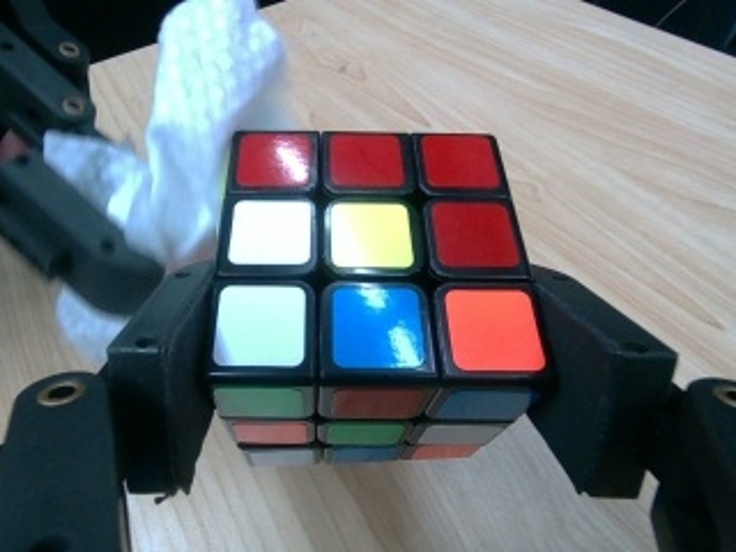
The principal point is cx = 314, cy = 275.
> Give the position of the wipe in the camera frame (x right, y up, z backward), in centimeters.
[-3.3, 1.7, -10.5]
